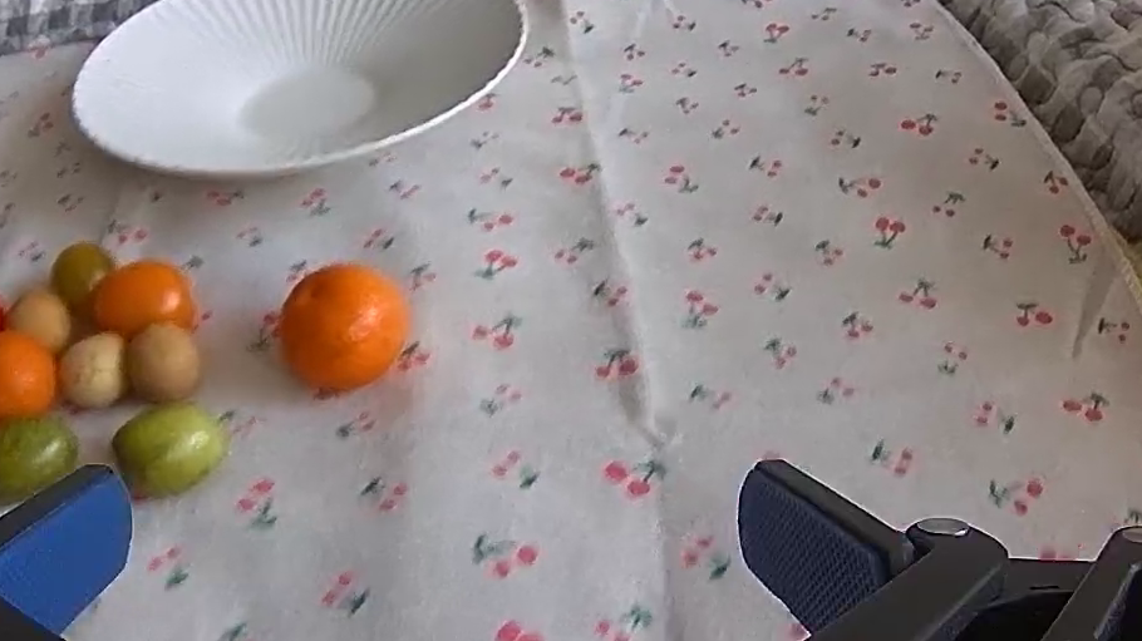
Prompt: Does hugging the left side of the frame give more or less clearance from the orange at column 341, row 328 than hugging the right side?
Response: less

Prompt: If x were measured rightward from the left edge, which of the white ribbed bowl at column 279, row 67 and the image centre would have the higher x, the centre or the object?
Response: the centre

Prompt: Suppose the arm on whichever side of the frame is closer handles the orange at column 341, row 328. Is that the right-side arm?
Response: no

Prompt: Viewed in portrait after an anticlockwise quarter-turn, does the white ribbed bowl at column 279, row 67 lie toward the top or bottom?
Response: bottom

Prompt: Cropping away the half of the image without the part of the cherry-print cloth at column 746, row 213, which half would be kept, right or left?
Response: right

